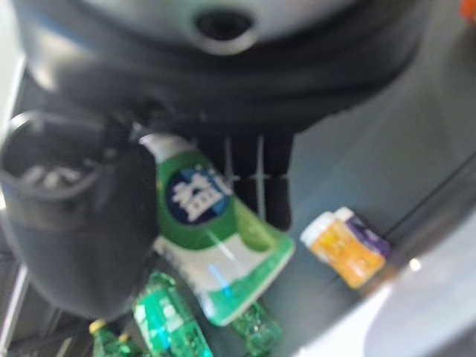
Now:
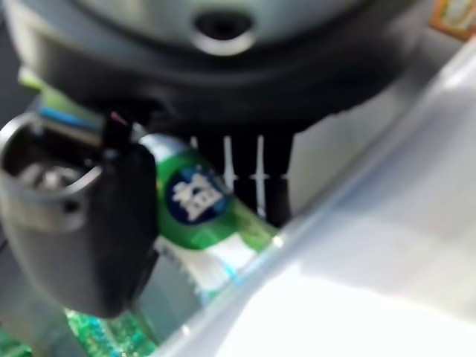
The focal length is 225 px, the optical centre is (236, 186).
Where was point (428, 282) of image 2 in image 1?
out of view
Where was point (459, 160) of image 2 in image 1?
out of view
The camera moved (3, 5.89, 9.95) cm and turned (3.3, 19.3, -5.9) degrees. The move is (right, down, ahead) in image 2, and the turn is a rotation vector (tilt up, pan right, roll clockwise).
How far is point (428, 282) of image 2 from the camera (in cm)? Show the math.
Same point in image 1: out of view, so can't triangulate
Depth: about 8.4 cm
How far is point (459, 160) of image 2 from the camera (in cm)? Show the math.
Same point in image 1: out of view, so can't triangulate
Depth: about 8.2 cm
